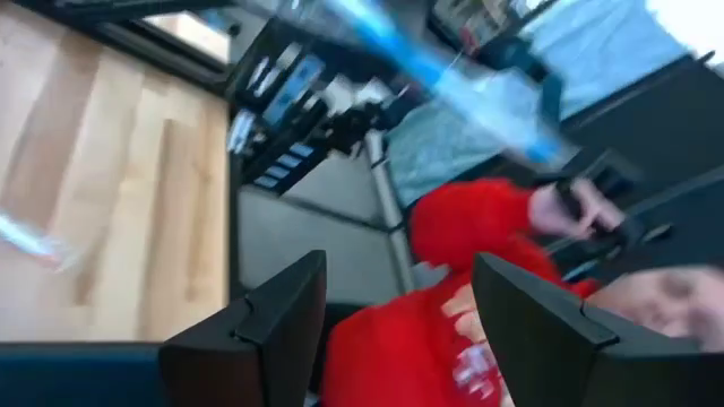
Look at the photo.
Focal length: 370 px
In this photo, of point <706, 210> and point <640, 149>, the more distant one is point <640, 149>.
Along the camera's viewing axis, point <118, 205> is 0.4 m out.
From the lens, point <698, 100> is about 1.4 m away.
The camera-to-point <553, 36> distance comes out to 1.9 m.
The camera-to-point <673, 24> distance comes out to 1.5 m.
